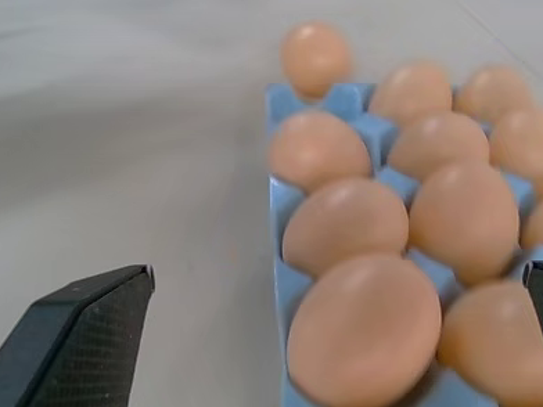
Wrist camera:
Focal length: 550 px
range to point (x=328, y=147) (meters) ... 0.225
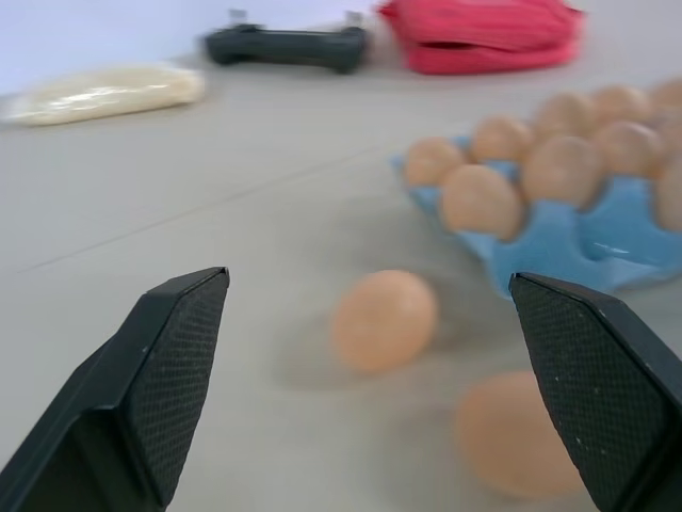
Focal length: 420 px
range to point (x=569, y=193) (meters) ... 0.198
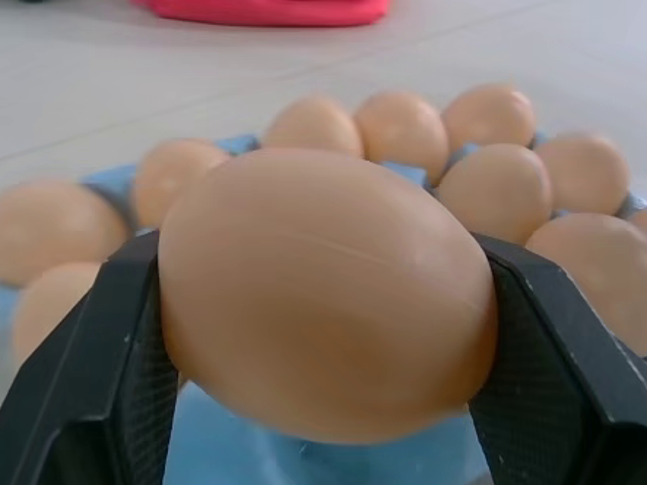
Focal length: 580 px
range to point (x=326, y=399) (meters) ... 0.073
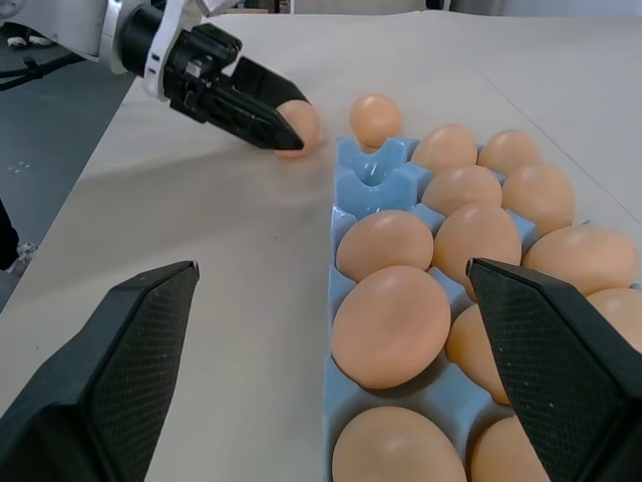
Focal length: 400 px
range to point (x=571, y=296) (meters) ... 0.073
